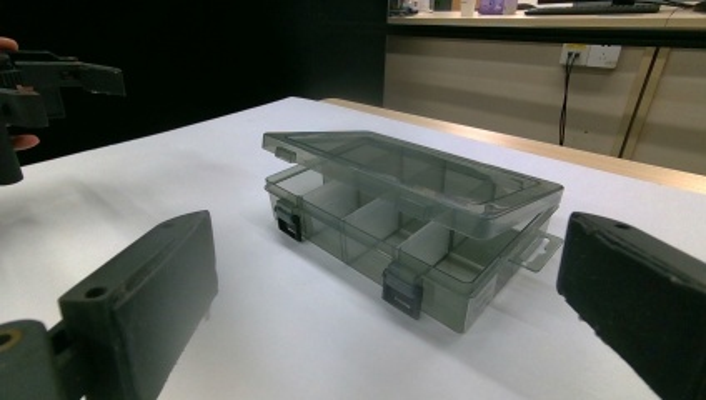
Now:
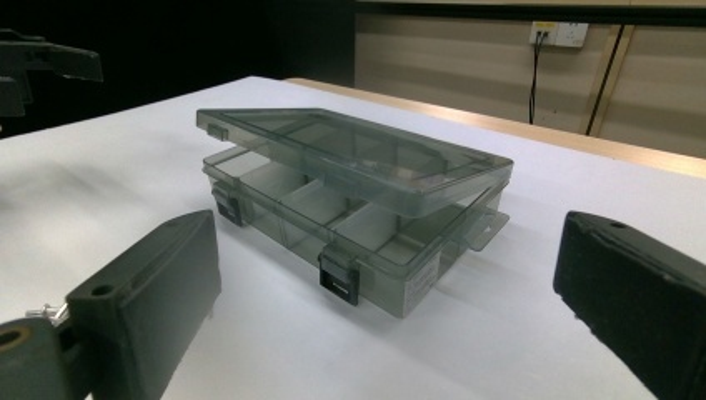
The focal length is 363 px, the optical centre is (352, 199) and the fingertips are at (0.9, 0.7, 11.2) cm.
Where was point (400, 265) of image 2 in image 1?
[465, 282]
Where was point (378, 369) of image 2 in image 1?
[444, 379]
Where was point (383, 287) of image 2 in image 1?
[444, 303]
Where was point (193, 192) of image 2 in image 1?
[249, 209]
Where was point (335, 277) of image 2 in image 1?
[399, 292]
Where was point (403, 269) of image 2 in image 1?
[468, 286]
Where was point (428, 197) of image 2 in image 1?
[495, 220]
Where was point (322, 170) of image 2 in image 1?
[386, 191]
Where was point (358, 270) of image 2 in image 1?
[422, 287]
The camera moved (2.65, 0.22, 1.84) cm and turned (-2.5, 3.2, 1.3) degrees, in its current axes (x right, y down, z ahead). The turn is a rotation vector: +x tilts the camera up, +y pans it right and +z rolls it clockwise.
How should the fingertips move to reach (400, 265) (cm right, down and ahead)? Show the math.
Same point in image 1: (465, 282)
Lens distortion: small
Corrected for the turn = (465, 282) rotated by (2.5, -3.2, -1.3) degrees = (444, 262)
Parallax in x = 444 - 400 = 44 px
Pixels from centre = 444 - 352 = 92 px
Depth = (focal length × move right - pixels from centre × move ahead) / parallax = (363 × 2.65 - 92 × 1.84) / 44 = (961.95 - 169.28) / 44 = 792.67 / 44 = 18.0 cm
Right of the camera = (x - centre x) × depth / focal length = (400 - 352) × 18.0 / 363 = 2.4 cm
Down from the camera = (y - centre y) × depth / focal length = (265 - 199) × 18.0 / 363 = 3.3 cm
From the fingertips = (right, down, depth) - fingertips = (2.4, 3.3, 18.0) - (0.9, 0.7, 11.2) = (1.5, 2.6, 6.8) cm
Would the fingertips close on that exact spot? no
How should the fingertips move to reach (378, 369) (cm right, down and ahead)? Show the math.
Same point in image 1: (444, 379)
Lens distortion: small
Corrected for the turn = (444, 379) rotated by (2.5, -3.2, -1.3) degrees = (425, 356)
Parallax in x = 425 - 378 = 47 px
Pixels from centre = 425 - 352 = 73 px
Depth = (focal length × move right - pixels from centre × move ahead) / parallax = (363 × 2.65 - 73 × 1.84) / 47 = (961.95 - 134.32) / 47 = 827.63 / 47 = 17.6 cm
Right of the camera = (x - centre x) × depth / focal length = (378 - 352) × 17.6 / 363 = 1.3 cm
Down from the camera = (y - centre y) × depth / focal length = (369 - 199) × 17.6 / 363 = 8.2 cm
From the fingertips = (right, down, depth) - fingertips = (1.3, 8.2, 17.6) - (0.9, 0.7, 11.2) = (0.4, 7.5, 6.4) cm
Would the fingertips close on that exact spot? no
